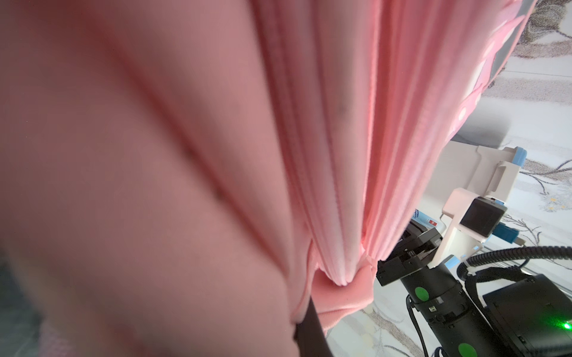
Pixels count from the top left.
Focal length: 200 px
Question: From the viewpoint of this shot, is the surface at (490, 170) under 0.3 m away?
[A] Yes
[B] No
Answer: B

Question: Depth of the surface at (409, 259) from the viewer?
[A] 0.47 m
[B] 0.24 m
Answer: B

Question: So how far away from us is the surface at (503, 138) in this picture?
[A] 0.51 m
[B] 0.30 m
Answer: A

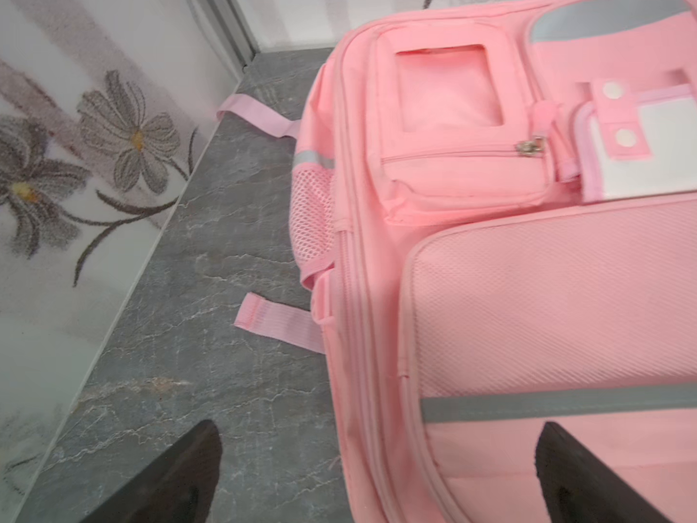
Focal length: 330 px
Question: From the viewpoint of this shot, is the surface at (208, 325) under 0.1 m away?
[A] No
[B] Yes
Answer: A

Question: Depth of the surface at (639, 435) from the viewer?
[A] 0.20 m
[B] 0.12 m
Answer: B

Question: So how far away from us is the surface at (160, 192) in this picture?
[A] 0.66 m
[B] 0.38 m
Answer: B

